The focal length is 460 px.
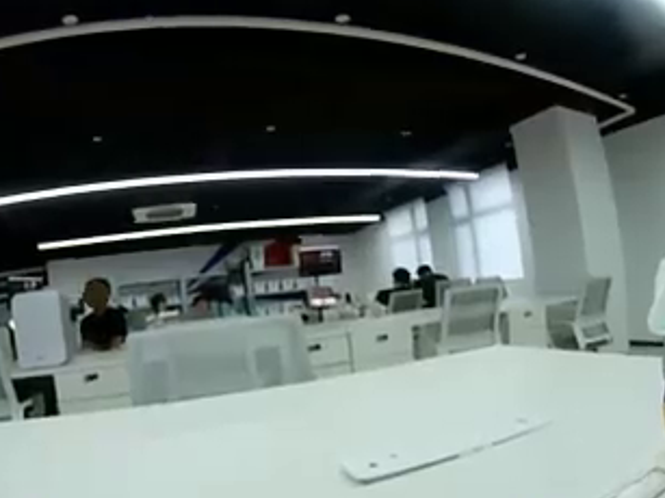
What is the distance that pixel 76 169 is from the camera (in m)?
4.081

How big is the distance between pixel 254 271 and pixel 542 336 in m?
2.930

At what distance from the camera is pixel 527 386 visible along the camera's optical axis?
0.833 metres

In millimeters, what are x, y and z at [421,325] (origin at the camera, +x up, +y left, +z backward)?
(-501, -601, -3010)

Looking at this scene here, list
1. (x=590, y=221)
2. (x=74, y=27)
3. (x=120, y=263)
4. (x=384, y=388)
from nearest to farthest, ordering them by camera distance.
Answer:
1. (x=384, y=388)
2. (x=74, y=27)
3. (x=590, y=221)
4. (x=120, y=263)

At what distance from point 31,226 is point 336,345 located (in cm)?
392.4

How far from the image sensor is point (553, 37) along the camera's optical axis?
2.952 metres

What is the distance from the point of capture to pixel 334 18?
109.97 inches

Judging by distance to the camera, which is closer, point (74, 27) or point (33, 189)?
point (74, 27)

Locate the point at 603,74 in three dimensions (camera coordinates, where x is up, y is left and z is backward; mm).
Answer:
(1660, -2411, -3353)

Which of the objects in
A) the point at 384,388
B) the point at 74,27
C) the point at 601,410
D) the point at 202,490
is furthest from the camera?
the point at 74,27

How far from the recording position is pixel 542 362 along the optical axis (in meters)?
1.090

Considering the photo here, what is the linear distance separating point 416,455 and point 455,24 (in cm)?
313.2

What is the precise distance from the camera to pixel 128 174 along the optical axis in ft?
14.498

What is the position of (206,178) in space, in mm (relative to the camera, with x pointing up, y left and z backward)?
(780, 1312, -4731)

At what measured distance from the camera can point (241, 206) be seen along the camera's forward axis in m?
5.091

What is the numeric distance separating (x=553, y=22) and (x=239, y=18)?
2170 mm

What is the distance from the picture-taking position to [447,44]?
310.9 cm

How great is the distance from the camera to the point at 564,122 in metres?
3.980

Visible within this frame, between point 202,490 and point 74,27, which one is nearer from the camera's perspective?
point 202,490

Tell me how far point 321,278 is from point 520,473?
451.5cm

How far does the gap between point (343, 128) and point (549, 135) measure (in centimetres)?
205.2
